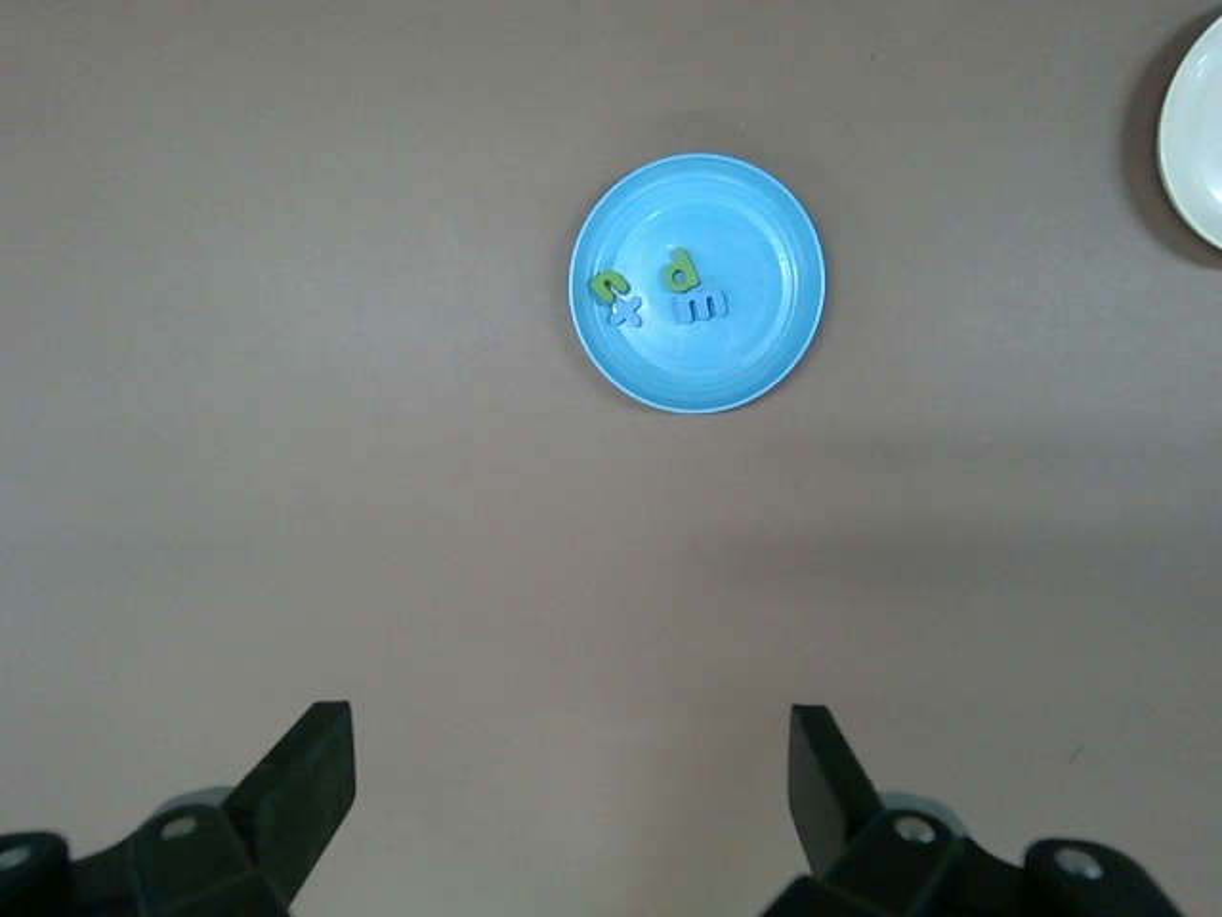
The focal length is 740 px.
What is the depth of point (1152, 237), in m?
0.57
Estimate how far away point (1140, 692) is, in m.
0.62
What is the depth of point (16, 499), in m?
0.66
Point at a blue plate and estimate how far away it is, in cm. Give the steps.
Location: (697, 285)
Edge pixels: (696, 155), (696, 411)
Span in the image = 411 - 155 = 256 px
Actual span ≈ 19.7 cm
Depth = focal length × actual span / span in the image = 740 × 19.7 / 256 = 56.9 cm
